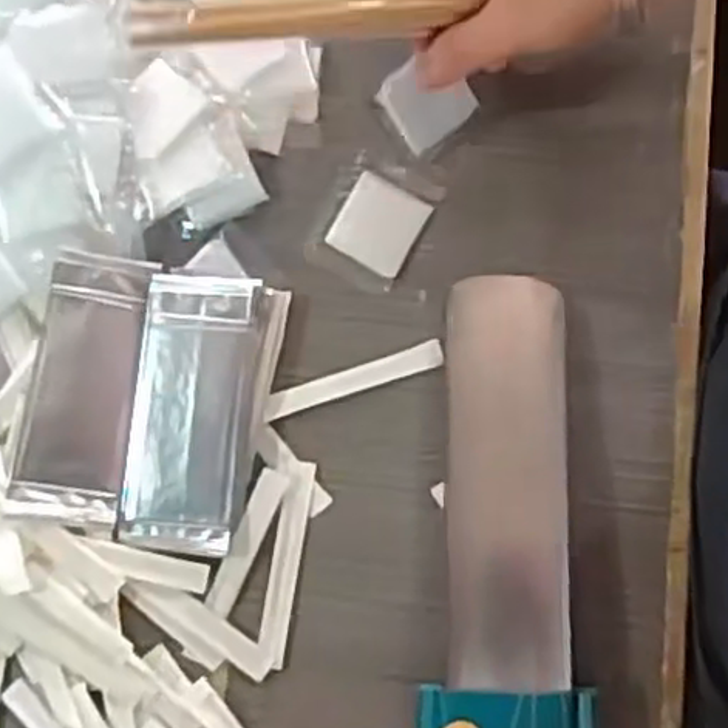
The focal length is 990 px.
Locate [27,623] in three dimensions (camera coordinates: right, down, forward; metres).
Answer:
(-0.148, 0.114, 0.455)

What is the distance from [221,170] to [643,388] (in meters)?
0.226

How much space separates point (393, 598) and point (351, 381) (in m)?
0.102

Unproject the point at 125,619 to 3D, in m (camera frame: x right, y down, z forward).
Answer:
(-0.106, 0.114, 0.460)

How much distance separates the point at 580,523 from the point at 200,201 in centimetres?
23.4

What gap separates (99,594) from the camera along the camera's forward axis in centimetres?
45.3

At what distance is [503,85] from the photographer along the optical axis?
1.554ft

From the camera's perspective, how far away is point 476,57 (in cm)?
42.4

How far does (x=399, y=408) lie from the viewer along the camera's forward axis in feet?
1.523

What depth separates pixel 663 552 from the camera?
0.444 m

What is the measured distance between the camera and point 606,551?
44.7cm

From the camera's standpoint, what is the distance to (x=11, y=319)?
18.51 inches

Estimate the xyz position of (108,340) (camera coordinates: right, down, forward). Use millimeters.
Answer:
(-117, -11, 467)

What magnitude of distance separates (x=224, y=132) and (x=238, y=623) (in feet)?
0.748

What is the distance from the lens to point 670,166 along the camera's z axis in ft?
1.559

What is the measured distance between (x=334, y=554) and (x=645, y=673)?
5.86 inches

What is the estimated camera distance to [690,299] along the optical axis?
1.508 feet

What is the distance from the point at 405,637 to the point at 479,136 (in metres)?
0.239
